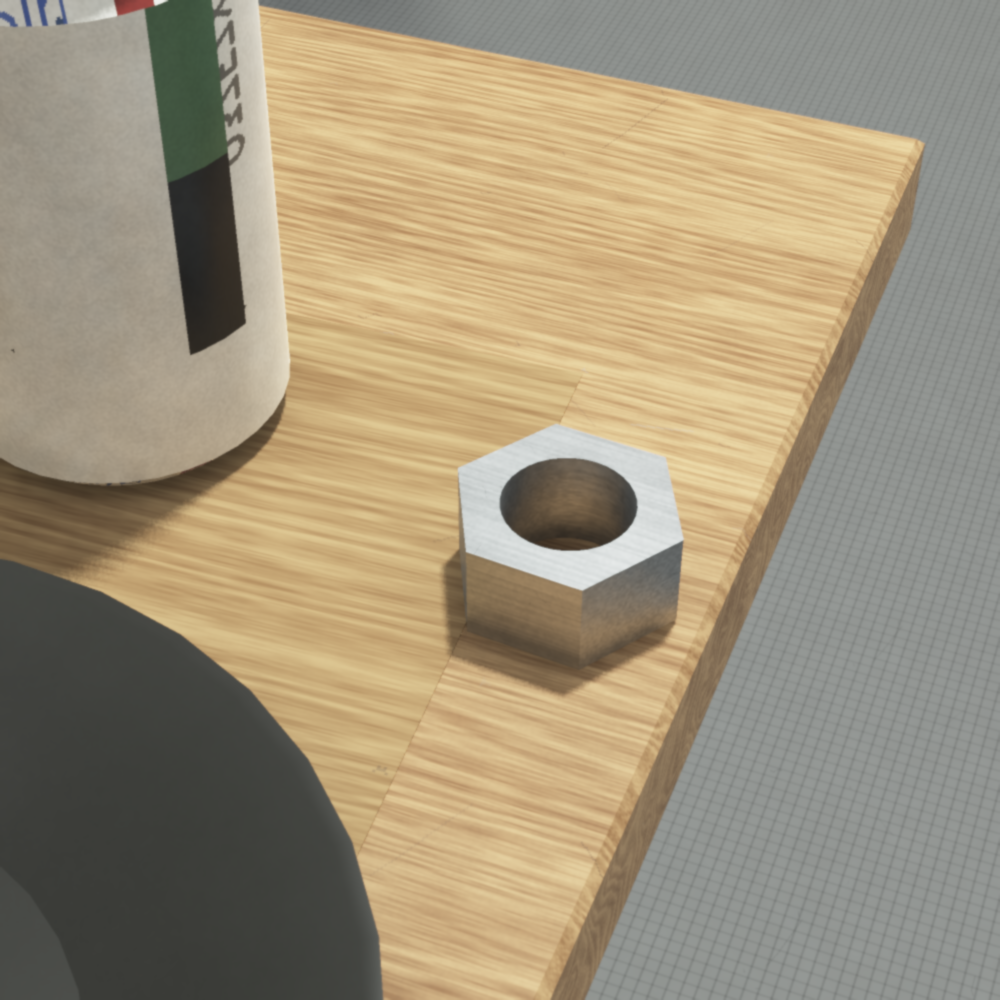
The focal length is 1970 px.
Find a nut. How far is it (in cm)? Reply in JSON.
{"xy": [568, 587], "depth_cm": 34.0}
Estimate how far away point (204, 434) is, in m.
0.380
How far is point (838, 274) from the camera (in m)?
0.442
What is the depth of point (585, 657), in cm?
35.1
